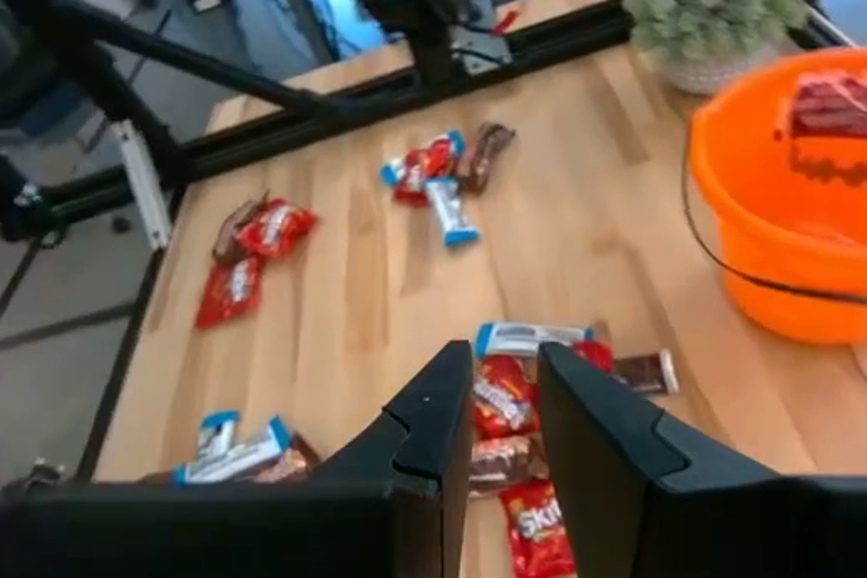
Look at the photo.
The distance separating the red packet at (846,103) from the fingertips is 0.360 m.
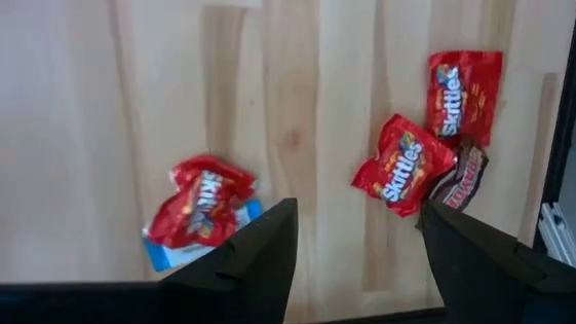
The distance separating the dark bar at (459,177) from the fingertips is 0.193 m.
